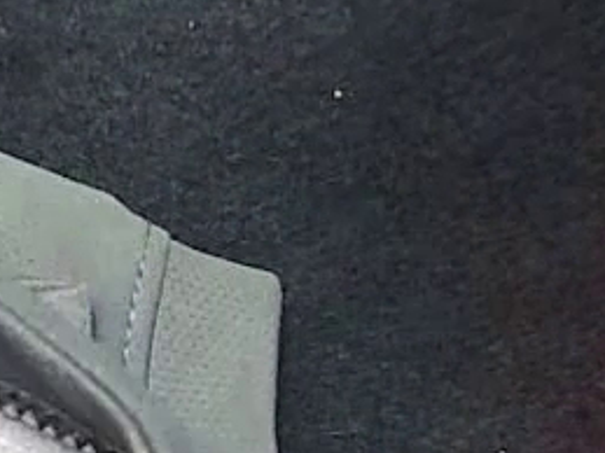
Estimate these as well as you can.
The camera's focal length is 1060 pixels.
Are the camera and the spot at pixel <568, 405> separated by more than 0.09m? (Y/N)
Y
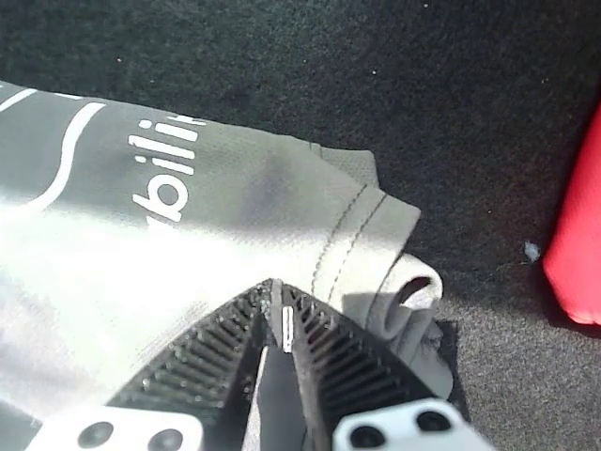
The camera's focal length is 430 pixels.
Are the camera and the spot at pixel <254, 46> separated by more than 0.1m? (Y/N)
Y
